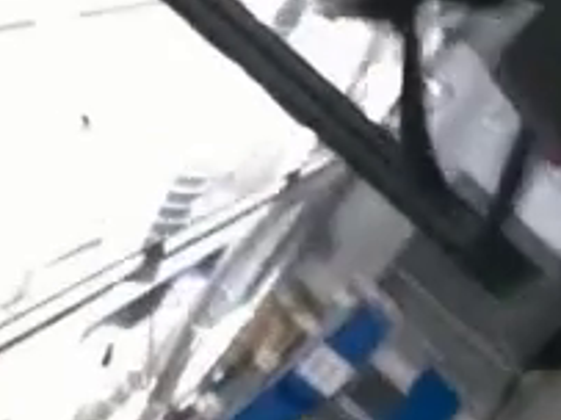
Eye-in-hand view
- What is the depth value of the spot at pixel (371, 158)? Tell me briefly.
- The spot at pixel (371, 158) lies at roughly 72.3 cm from the camera.
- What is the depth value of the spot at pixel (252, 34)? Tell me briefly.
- The spot at pixel (252, 34) lies at roughly 76.0 cm from the camera.
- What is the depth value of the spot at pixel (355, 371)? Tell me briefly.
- The spot at pixel (355, 371) lies at roughly 465.8 cm from the camera.
